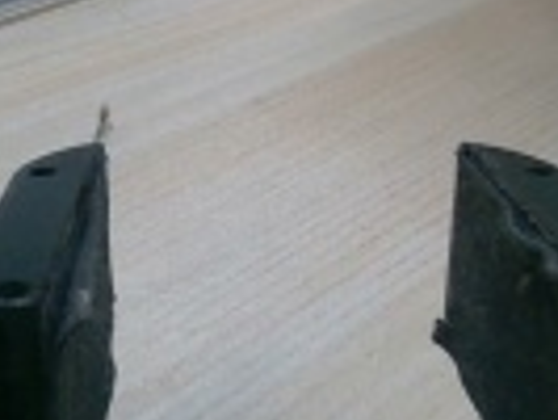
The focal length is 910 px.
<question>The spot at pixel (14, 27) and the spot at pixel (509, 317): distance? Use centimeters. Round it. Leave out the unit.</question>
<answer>13</answer>
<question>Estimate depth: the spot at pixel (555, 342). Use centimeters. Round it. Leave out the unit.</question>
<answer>8</answer>
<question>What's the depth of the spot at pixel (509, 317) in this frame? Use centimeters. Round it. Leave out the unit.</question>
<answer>9</answer>
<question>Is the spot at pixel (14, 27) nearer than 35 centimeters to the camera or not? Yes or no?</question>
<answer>yes</answer>
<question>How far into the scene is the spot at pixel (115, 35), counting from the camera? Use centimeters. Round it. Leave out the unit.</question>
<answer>19</answer>
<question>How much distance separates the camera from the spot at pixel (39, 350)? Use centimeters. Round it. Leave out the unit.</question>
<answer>7</answer>
